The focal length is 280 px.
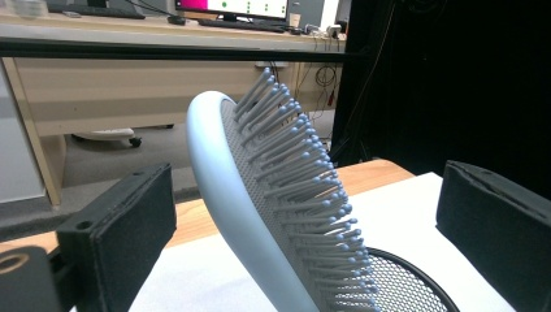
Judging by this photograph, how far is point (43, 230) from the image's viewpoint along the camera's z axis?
1.092 meters

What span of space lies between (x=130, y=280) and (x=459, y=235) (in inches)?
3.61

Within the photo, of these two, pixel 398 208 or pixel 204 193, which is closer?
pixel 204 193

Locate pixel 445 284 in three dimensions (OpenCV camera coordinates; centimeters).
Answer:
(17.7, 13.4, 29.4)

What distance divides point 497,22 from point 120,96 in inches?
57.77

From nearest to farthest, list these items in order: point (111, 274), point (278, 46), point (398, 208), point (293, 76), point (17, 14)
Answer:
point (111, 274), point (398, 208), point (17, 14), point (278, 46), point (293, 76)

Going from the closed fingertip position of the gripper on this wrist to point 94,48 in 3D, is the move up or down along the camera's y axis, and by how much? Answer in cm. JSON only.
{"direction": "up", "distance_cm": 30.3}

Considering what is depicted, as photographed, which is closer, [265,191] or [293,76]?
[265,191]

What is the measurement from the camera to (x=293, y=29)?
4.911 feet

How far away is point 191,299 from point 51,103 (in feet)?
3.818

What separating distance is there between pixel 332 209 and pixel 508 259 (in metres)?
0.044

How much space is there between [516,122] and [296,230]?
1.274 meters

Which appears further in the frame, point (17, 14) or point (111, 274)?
point (17, 14)

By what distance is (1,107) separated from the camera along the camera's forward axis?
3.139 ft

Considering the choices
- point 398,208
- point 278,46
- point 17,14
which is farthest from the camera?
point 278,46

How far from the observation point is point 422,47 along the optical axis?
50.60 inches

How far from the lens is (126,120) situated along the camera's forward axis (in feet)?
3.992

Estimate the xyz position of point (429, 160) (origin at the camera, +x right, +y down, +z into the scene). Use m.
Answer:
(0.737, 0.021, 1.351)

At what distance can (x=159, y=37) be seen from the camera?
3.467 feet

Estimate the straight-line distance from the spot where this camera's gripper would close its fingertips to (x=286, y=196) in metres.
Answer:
0.040

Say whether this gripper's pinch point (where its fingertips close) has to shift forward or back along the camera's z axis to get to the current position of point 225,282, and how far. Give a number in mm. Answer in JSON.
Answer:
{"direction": "forward", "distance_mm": 154}

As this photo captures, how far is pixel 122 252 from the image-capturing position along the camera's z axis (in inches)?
2.55

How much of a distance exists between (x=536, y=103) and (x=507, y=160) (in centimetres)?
22.1

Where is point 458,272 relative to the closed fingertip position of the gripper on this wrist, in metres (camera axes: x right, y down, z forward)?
(0.192, 0.121, 0.196)

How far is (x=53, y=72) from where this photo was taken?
100.9cm

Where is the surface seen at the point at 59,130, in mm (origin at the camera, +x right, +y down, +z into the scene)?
(-863, -101, 1111)

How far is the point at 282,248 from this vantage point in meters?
0.079
